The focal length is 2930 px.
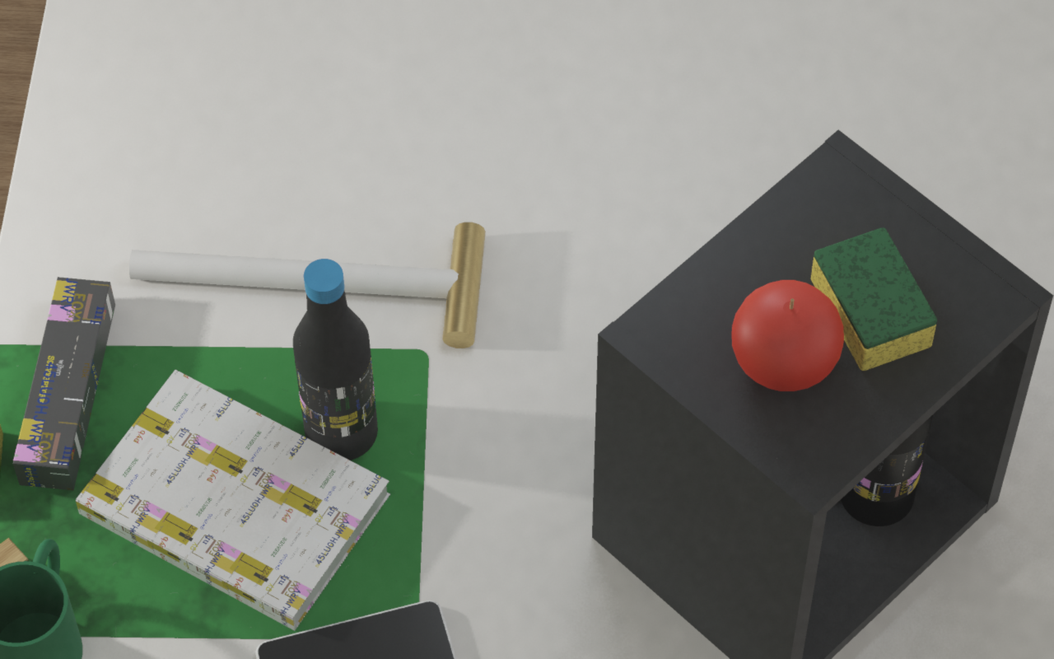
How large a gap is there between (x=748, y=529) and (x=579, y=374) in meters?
0.359

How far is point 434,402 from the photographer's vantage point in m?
2.418

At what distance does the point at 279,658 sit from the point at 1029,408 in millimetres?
649

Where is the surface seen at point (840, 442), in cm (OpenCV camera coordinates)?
(21.8, 7.9, 204.2)

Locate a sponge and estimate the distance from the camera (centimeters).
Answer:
(874,298), 206.3 centimeters

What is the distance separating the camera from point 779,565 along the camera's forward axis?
2107 mm

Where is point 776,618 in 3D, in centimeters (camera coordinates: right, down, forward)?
(18.5, 21.4, 217.1)

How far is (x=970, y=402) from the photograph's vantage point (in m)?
2.264

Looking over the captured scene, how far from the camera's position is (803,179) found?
7.093 feet

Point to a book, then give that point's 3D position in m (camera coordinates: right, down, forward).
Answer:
(234,498), at (-0.234, 0.135, 2.344)

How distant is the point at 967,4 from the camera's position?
263.8cm

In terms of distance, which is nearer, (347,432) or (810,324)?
(810,324)

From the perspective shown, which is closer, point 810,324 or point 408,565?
point 810,324

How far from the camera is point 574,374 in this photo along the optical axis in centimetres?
243.1

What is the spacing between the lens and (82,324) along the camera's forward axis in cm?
241.5

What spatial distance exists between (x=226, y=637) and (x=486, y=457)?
0.260 m

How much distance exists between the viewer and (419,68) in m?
2.602

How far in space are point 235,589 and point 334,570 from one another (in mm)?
82
